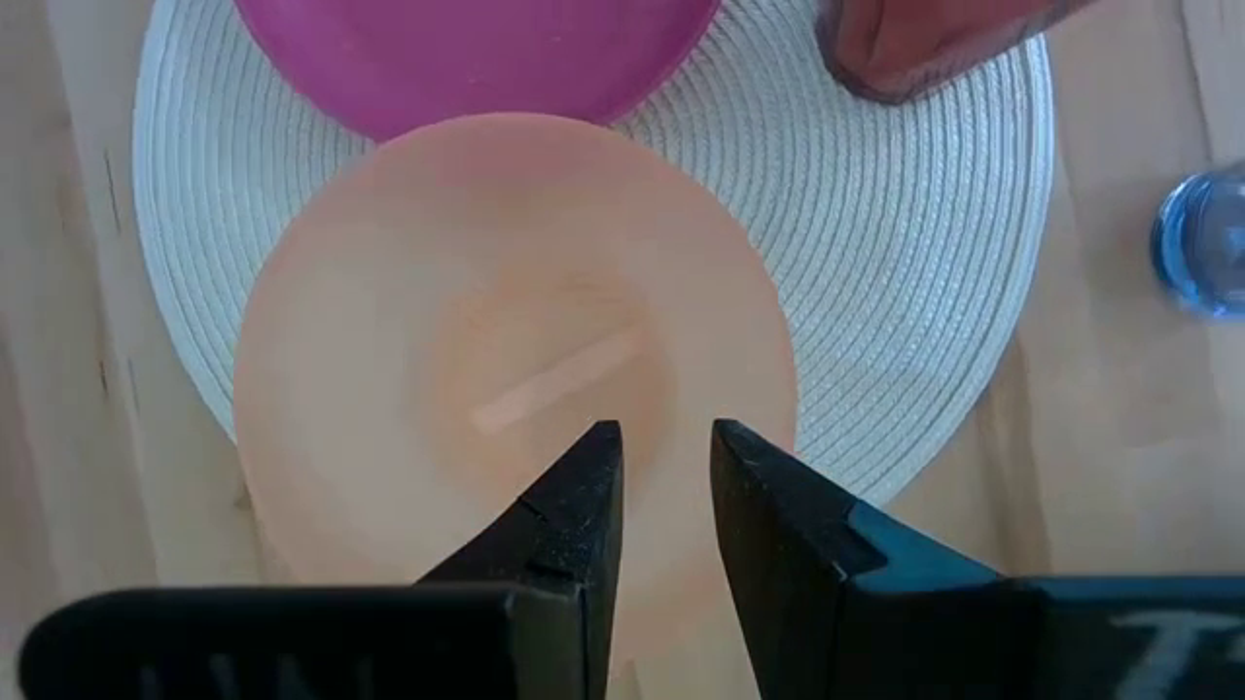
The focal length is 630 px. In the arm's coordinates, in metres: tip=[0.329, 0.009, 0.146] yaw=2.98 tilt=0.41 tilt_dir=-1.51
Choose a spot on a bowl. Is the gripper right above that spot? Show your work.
Bowl: pixel (518, 389)
Going straight down, the gripper lands at: (686, 412)
Error right in the image ≈ -0.063 m
Error up in the image ≈ 0.008 m
Image right, in the arm's axes = (cos(yaw), sin(yaw)) = (cos(2.98), sin(2.98)) = (-0.987, 0.161)
Image up, in the arm's axes = (-sin(yaw), cos(yaw)) = (-0.161, -0.987)
Move = error right × image right + error up × image up = -0.063 × (-0.987, 0.161) + 0.008 × (-0.161, -0.987) = (0.061, -0.018) m
New position = tip + move = (0.329, 0.009) + (0.061, -0.018) = (0.390, -0.009) m
Length of the move = √(0.061² + (-0.018)²) = 0.064 m
Lined up (within 0.02 m)? 0.064 ≥ 0.02, so no
